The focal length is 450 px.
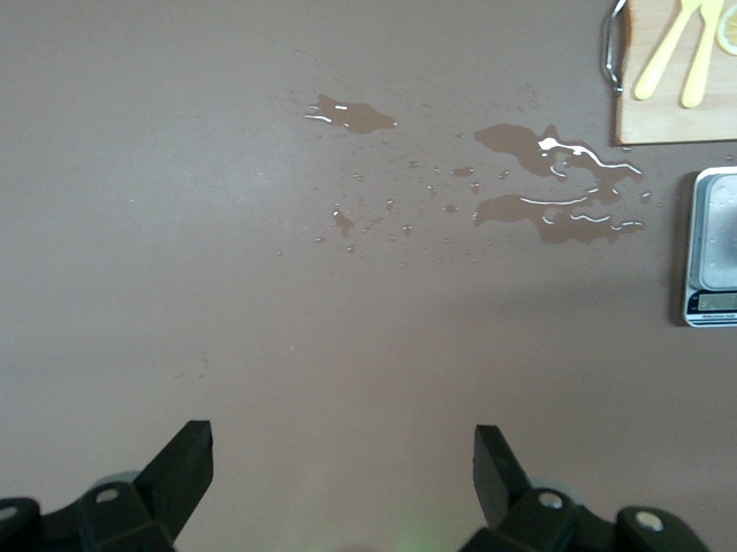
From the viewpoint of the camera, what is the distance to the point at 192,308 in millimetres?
619

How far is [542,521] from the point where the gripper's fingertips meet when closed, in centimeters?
8.2

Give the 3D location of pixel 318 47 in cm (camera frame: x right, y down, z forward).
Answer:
(-6.7, -29.0, 55.1)

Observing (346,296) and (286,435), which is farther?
(286,435)

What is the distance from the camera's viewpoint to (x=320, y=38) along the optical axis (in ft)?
1.80

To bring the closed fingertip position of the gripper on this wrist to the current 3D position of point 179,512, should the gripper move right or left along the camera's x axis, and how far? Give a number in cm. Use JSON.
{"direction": "left", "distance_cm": 4.6}

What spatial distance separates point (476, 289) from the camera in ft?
1.98

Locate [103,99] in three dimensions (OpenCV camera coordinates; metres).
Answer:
(-0.346, -0.234, 0.569)

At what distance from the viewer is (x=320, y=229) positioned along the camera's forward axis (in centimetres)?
59.3

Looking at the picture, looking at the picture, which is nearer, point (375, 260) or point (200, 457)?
point (200, 457)

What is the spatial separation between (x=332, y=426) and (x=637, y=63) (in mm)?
615

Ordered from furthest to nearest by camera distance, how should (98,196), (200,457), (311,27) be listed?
(98,196) → (311,27) → (200,457)

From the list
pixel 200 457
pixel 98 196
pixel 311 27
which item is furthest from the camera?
pixel 98 196

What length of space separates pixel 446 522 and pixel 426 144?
0.55 m

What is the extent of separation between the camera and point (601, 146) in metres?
0.56

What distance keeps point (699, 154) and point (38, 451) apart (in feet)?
3.32

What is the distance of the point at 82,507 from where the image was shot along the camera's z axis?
0.10 meters

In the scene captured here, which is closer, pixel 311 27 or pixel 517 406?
pixel 311 27

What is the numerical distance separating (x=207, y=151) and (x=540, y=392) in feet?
1.83

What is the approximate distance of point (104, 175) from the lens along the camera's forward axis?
1.926 ft

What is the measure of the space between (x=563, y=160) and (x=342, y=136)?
0.28 m

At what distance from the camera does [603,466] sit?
2.112 feet

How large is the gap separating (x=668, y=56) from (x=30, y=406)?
0.98m

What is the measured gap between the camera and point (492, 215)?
1.914 feet

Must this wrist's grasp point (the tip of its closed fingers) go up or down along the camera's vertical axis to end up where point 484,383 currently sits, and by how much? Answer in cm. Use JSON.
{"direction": "down", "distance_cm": 8.2}

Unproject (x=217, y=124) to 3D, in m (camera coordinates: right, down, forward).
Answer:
(-0.199, -0.201, 0.571)

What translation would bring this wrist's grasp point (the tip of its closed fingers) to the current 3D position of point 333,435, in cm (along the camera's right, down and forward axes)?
(-4.6, 16.3, 48.4)
